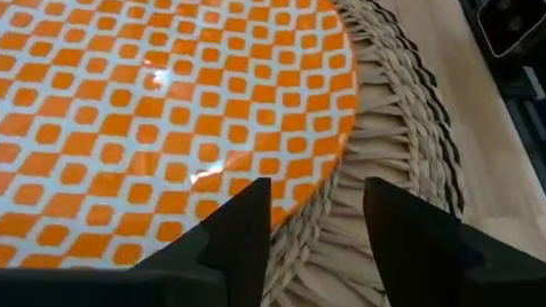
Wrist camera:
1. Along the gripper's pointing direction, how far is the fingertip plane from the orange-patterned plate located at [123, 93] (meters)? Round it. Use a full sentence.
The gripper's remaining advance to be level with the orange-patterned plate located at [123, 93] is 0.08 m.
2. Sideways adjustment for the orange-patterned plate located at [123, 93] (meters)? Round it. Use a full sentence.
The lateral offset of the orange-patterned plate located at [123, 93] from the gripper fingertips is 0.09 m to the left.
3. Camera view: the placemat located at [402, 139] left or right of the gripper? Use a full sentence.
To line up with the placemat located at [402, 139], the gripper must shift right.
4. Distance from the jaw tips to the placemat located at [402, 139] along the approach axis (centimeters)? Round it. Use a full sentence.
The axial distance from the jaws to the placemat located at [402, 139] is 9 cm.
